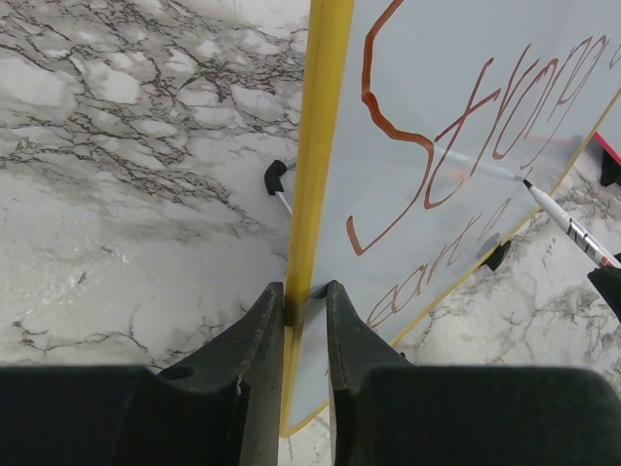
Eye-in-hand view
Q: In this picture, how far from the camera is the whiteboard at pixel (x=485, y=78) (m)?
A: 0.131
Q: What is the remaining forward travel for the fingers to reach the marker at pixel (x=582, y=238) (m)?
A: 0.086
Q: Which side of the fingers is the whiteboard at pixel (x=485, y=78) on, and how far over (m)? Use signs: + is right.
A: +0.057
